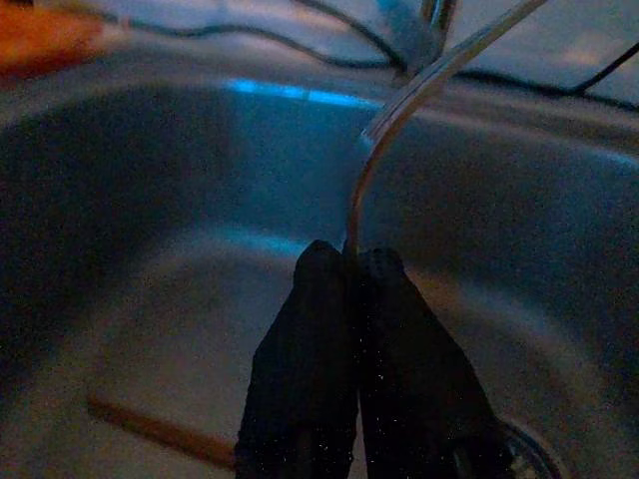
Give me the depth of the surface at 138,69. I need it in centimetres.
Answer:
About 31 cm.
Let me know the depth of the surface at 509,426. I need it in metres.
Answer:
About 0.30 m.
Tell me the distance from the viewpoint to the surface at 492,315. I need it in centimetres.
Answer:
About 35 cm.
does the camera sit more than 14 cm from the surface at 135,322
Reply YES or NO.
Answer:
YES.
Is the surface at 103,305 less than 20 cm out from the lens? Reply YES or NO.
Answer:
NO.
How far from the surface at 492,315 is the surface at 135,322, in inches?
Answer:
About 12 in.
